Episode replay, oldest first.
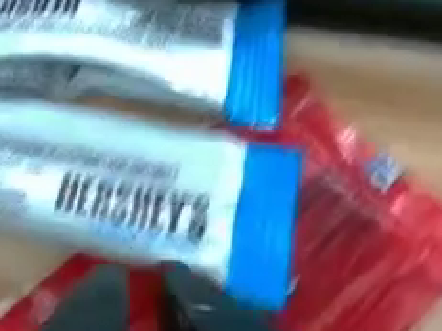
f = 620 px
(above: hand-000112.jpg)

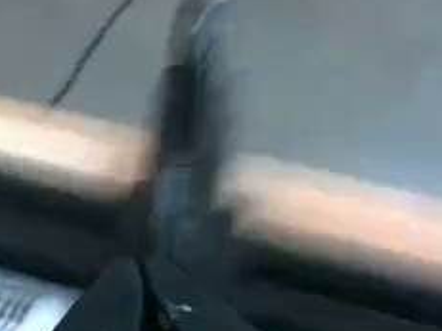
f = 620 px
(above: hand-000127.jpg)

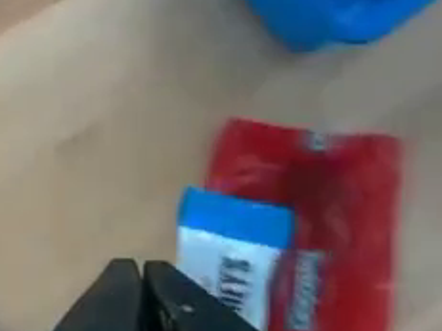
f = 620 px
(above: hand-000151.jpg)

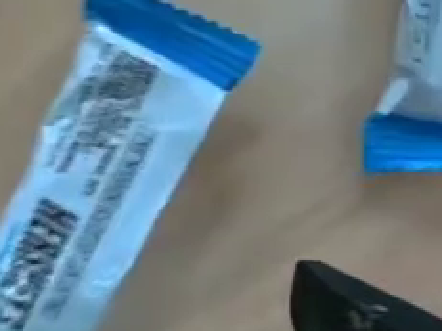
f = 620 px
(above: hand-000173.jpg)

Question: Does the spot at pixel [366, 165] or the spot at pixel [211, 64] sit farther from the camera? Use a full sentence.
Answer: In terms of distance to the camera, between the spot at pixel [366, 165] and the spot at pixel [211, 64] the larger belongs to the spot at pixel [366, 165].

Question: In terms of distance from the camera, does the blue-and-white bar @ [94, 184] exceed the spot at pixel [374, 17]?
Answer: Nope

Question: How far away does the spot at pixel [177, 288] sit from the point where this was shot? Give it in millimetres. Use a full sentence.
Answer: The spot at pixel [177, 288] sits 146 mm from the camera.

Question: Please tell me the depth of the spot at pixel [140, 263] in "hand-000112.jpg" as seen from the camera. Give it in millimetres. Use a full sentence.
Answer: The spot at pixel [140, 263] in "hand-000112.jpg" sits 123 mm from the camera.

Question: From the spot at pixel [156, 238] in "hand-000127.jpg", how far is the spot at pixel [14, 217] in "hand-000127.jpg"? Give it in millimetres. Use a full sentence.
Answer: The distance from the spot at pixel [156, 238] in "hand-000127.jpg" to the spot at pixel [14, 217] in "hand-000127.jpg" is 38 mm.

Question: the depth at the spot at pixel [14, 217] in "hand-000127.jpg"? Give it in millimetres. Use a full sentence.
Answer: From the look of it, the spot at pixel [14, 217] in "hand-000127.jpg" is 131 mm from the camera.

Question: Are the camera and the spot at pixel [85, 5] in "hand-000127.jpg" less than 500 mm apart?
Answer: Nope

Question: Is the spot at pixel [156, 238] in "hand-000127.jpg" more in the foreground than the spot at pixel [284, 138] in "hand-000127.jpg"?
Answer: Yep

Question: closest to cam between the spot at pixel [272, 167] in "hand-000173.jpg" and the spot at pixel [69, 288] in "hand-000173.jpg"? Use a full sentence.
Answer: Checking the spot at pixel [272, 167] in "hand-000173.jpg" against the spot at pixel [69, 288] in "hand-000173.jpg", the one with less depth is the spot at pixel [69, 288] in "hand-000173.jpg".

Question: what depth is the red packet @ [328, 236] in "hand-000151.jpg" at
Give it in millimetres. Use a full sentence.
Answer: The z-distance from the camera to the red packet @ [328, 236] in "hand-000151.jpg" is 205 mm.

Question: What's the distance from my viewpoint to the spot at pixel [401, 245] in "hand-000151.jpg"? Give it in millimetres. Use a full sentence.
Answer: From the look of it, the spot at pixel [401, 245] in "hand-000151.jpg" is 212 mm from the camera.

